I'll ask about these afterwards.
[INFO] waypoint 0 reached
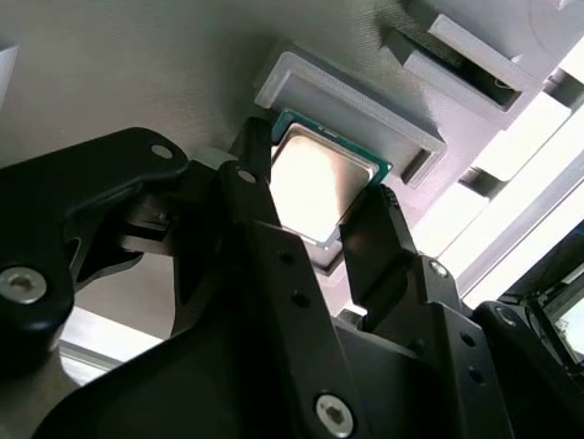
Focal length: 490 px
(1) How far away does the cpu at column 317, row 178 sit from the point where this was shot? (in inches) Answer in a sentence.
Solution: In this image, the depth of the cpu at column 317, row 178 is roughly 5.9 inches.
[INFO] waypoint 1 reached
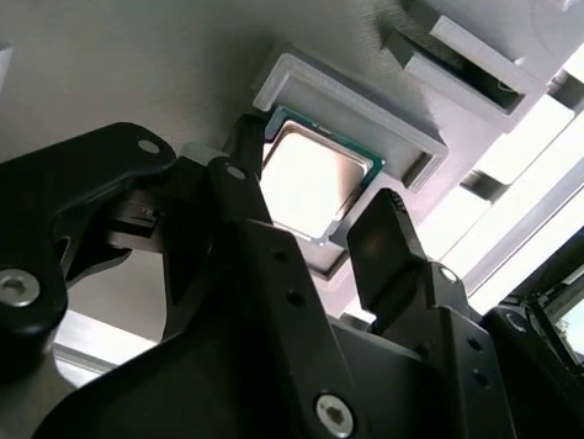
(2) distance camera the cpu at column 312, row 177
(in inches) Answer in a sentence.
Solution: The cpu at column 312, row 177 sits 5.8 inches from the camera.
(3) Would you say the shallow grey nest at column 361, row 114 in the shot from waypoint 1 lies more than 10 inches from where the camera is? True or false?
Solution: false
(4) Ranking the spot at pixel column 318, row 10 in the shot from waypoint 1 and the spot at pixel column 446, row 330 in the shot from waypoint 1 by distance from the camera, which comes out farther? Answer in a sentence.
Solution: Seen from the camera, of the spot at pixel column 318, row 10 in the shot from waypoint 1 and the spot at pixel column 446, row 330 in the shot from waypoint 1 the further one is the spot at pixel column 318, row 10 in the shot from waypoint 1.
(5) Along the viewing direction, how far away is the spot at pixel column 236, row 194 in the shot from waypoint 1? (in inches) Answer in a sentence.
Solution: The range from the camera to the spot at pixel column 236, row 194 in the shot from waypoint 1 is 4.2 inches.
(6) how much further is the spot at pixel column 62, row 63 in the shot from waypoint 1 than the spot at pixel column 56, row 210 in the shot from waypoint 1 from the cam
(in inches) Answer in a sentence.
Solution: The depth offset of the spot at pixel column 62, row 63 in the shot from waypoint 1 relative to the spot at pixel column 56, row 210 in the shot from waypoint 1 is 2.3 inches.
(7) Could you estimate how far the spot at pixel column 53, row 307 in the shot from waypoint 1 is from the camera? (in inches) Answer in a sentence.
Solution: Relative to the camera, the spot at pixel column 53, row 307 in the shot from waypoint 1 sits at a depth of 2.6 inches.
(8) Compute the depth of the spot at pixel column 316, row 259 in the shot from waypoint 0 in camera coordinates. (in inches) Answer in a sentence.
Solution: The spot at pixel column 316, row 259 in the shot from waypoint 0 has a depth from the camera of 6.8 inches.
